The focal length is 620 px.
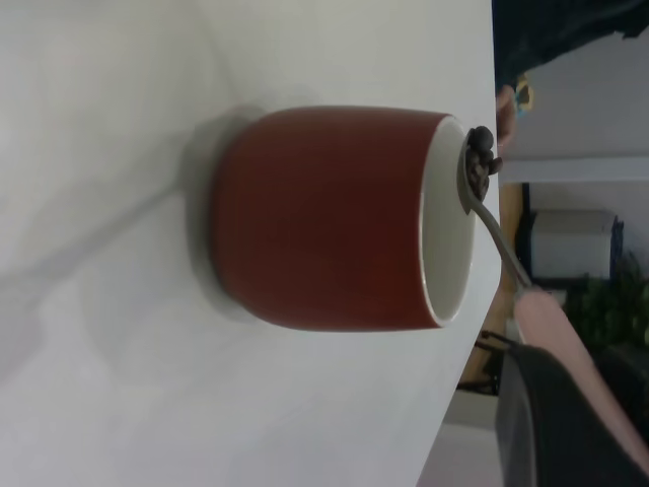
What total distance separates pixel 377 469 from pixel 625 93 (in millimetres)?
1302

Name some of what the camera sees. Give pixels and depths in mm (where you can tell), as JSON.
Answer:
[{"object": "red cup", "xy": [325, 217], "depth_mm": 214}, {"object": "beans", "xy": [486, 163]}]

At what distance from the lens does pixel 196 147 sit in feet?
0.780

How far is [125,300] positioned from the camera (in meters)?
0.208

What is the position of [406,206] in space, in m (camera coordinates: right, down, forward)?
(0.025, -0.015, 0.204)

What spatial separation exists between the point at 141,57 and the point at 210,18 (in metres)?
0.044

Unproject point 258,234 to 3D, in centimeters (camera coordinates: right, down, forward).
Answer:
(-2.7, -0.6, 22.7)

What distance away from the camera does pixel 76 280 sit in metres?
0.190

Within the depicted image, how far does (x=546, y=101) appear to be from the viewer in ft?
5.044

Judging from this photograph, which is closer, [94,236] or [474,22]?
[94,236]

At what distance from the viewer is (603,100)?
1471mm

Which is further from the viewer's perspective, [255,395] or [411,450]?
[411,450]

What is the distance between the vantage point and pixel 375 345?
418 mm

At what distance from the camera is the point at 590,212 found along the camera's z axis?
2.957 metres

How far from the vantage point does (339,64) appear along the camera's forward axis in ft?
1.140

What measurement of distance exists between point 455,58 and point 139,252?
17.36 inches

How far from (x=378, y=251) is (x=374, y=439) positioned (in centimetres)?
25.3

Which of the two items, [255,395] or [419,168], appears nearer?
[419,168]
